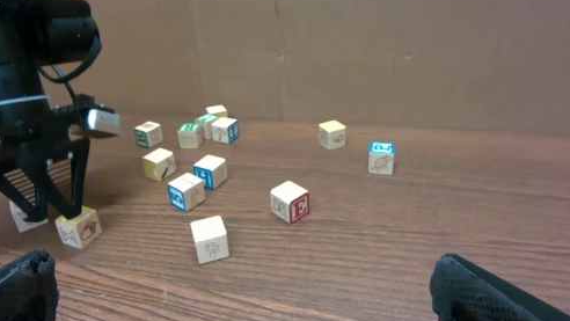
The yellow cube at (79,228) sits 34.6 centimetres from the gripper's fingertips.
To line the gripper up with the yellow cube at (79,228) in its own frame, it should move 18.0 centimetres to the left and 17.7 centimetres down.
